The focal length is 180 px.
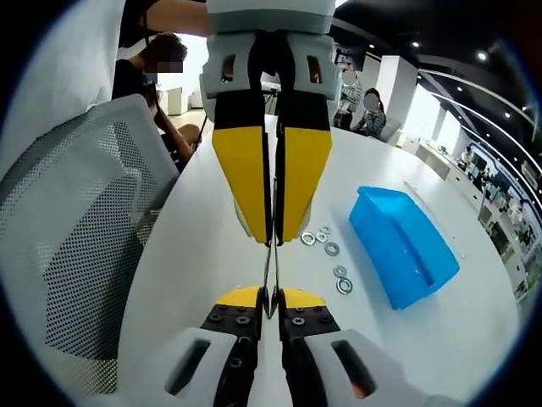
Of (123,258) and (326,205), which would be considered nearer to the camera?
(123,258)

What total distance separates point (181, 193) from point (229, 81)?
0.197m

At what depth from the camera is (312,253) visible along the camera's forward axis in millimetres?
192

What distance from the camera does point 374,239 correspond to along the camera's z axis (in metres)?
0.191

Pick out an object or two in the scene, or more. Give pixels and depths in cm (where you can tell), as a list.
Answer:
- tweezers [269, 273]
- washers [332, 249]: 20.0 cm
- table [190, 255]: 16.3 cm
- container [402, 246]: 14.6 cm

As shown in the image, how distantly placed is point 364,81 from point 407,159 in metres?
4.154

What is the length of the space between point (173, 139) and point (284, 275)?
789mm

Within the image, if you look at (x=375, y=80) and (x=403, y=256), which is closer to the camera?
(x=403, y=256)

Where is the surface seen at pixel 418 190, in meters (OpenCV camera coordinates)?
(0.446, -0.051, 0.407)

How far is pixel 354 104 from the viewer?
1866mm

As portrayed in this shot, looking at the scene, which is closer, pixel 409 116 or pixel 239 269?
pixel 239 269

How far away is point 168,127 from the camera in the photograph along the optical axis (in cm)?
65.1

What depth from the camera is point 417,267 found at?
7.36 inches

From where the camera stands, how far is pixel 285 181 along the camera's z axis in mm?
68

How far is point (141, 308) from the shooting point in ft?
0.351

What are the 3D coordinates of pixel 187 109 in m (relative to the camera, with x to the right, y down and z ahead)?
(-2.164, -2.498, 3.739)

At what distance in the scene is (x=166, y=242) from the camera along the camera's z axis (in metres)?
0.167

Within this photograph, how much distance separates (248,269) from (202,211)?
9.7cm
